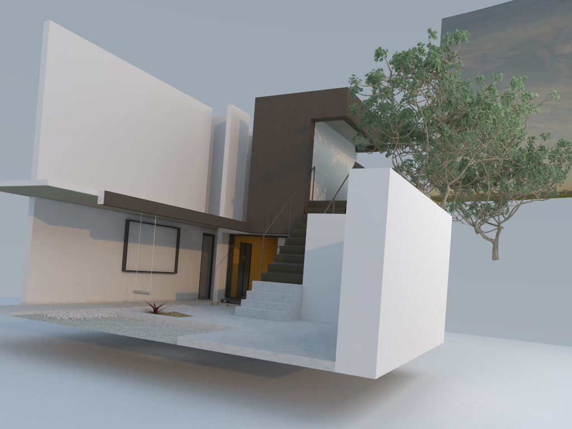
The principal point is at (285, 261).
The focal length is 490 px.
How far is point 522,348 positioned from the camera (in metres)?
14.3

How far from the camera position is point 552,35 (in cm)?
2058

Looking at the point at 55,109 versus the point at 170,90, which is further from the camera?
the point at 170,90

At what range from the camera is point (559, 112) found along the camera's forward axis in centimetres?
2018

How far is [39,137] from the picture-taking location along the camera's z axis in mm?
9998

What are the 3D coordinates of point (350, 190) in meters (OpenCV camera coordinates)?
(0.75, -0.81, 5.71)

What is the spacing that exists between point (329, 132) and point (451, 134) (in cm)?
452

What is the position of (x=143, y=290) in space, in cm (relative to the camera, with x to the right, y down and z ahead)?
(-370, 76, 1283)

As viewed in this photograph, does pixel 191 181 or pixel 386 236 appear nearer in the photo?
pixel 386 236

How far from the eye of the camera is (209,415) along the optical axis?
579 cm

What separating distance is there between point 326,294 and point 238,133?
6896 millimetres

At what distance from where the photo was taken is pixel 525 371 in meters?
10.4

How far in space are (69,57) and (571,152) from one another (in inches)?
559

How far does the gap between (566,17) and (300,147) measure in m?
15.0

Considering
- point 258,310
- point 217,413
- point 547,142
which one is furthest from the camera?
point 547,142

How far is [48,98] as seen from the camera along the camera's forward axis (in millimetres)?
10115

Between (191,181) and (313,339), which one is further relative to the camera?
(191,181)

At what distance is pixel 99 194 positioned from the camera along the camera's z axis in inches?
359

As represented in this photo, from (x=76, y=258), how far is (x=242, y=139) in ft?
21.0

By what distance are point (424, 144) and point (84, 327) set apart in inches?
343

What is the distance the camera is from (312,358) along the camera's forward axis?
583 cm

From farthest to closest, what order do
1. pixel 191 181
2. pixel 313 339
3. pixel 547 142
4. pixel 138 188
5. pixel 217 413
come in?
pixel 547 142
pixel 191 181
pixel 138 188
pixel 313 339
pixel 217 413

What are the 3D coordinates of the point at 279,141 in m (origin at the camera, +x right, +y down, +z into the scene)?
(-0.19, -3.24, 13.30)
